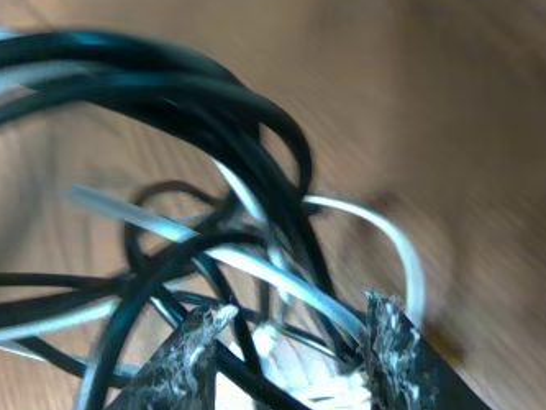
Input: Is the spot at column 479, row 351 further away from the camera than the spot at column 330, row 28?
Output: No
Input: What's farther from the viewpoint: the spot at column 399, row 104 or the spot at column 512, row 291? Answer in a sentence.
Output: Of the spot at column 399, row 104 and the spot at column 512, row 291, the one farther from the camera is the spot at column 399, row 104.
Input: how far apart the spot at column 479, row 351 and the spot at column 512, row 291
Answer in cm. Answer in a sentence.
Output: The distance separating the spot at column 479, row 351 and the spot at column 512, row 291 is roughly 2.8 centimetres.
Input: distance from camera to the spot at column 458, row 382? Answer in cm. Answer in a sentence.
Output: The range from the camera to the spot at column 458, row 382 is 7.1 centimetres.
